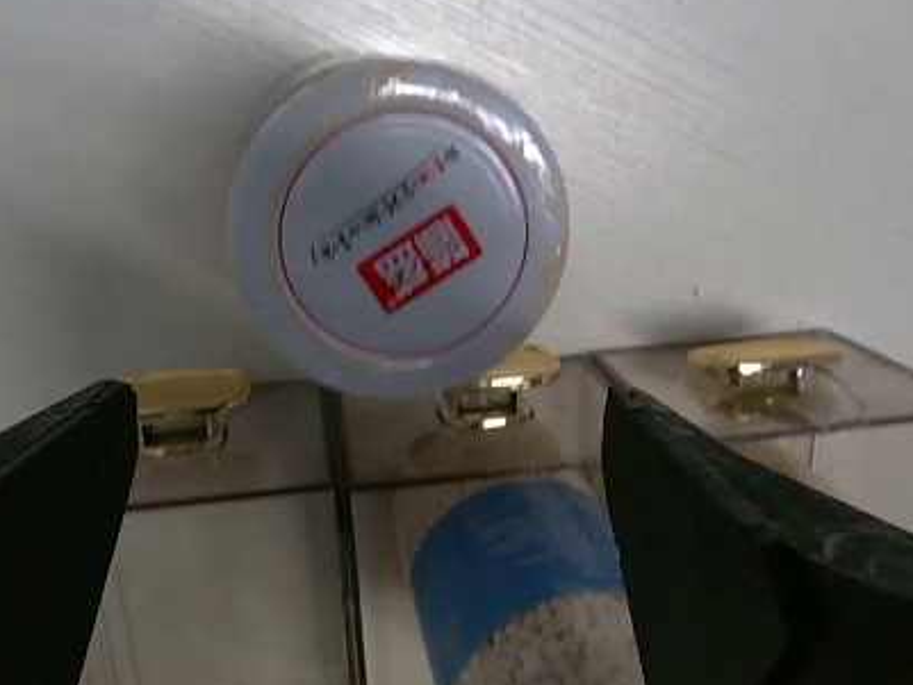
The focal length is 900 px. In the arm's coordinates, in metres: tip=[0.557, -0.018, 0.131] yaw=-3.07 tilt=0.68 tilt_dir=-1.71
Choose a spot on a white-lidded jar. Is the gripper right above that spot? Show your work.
White-lidded jar: at (397, 210)
Where the gripper would land: (353, 373)
Gap right in the picture: about 0.007 m
Gap up in the picture: about 0.031 m
Picture right, in the arm's axes = (cos(yaw), sin(yaw)) = (cos(-3.07), sin(-3.07)) = (-0.997, -0.072)
Picture up, in the arm's axes = (-sin(yaw), cos(yaw)) = (0.072, -0.997)
Move = gap right * picture right + gap up * picture up = 0.007 * (-0.997, -0.072) + 0.031 * (0.072, -0.997) = (-0.005, -0.031) m
Target = tip + move = (0.557, -0.018) + (-0.005, -0.031) = (0.552, -0.049) m
Distance to move = sqrt((-0.005)^2 + (-0.031)^2) = 0.031 m
Lined up (within 0.02 m)? 0.031 >= 0.02, so no
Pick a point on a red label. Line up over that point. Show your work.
Red label: at (426, 256)
Where the gripper would land: (353, 373)
Gap right in the picture: about 0.013 m
Gap up in the picture: about 0.022 m
Picture right, in the arm's axes = (cos(yaw), sin(yaw)) = (cos(-3.07), sin(-3.07)) = (-0.997, -0.072)
Picture up, in the arm's axes = (-sin(yaw), cos(yaw)) = (0.072, -0.997)
Move = gap right * picture right + gap up * picture up = 0.013 * (-0.997, -0.072) + 0.022 * (0.072, -0.997) = (-0.011, -0.023) m
Target = tip + move = (0.557, -0.018) + (-0.011, -0.023) = (0.546, -0.041) m
Distance to move = sqrt((-0.011)^2 + (-0.023)^2) = 0.025 m
Lined up before moving (within 0.02 m)? 0.025 >= 0.02, so no
